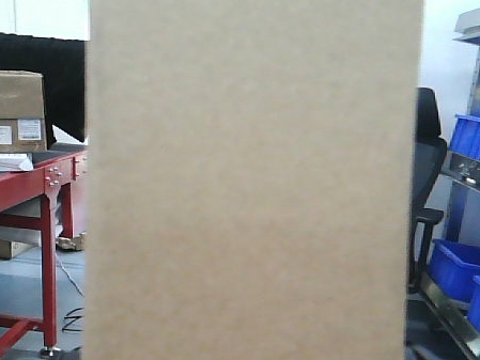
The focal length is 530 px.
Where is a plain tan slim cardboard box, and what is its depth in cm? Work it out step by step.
Location: (252, 120)
Edge pixels: (89, 252), (405, 259)
Size in pixels = sqrt((405 - 89)**2 + (259 - 252)**2) = 316 px
True size ~ 4.7 cm
Depth = focal length * true size / size in pixels = 530 * 4.7 / 316 = 7.9 cm
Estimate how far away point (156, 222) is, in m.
0.078
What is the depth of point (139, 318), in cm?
7.8
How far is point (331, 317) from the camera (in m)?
0.079
